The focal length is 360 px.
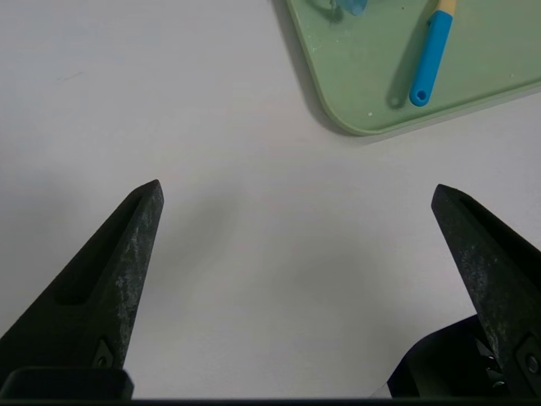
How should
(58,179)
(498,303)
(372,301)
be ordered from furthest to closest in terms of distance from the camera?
(372,301) > (58,179) > (498,303)

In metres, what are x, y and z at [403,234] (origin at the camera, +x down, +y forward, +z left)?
(0.022, 0.254, -0.093)

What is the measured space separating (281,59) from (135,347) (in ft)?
0.687

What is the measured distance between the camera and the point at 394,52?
261 millimetres

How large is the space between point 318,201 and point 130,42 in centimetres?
16.1

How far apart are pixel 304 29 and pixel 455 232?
19.5cm

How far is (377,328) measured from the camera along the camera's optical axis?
0.803 ft

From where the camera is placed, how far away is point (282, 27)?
0.829 feet

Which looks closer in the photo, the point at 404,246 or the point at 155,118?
the point at 155,118

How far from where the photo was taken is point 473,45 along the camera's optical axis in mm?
273

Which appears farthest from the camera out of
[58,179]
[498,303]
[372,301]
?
[372,301]

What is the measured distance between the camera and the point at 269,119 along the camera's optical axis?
0.245 m

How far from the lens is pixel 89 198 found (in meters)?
0.222

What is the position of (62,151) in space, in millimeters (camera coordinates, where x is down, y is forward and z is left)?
(-32, 222, 129)

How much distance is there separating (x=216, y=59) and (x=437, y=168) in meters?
0.173

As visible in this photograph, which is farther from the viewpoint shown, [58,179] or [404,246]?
[404,246]

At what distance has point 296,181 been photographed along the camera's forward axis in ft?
0.802

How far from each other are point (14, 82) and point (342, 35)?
216mm

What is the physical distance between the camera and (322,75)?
251 mm

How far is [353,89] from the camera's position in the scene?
0.254 m

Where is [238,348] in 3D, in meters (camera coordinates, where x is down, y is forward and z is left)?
(0.092, 0.229, 0.020)

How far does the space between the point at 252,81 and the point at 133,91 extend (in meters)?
0.078

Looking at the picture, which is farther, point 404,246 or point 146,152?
point 404,246
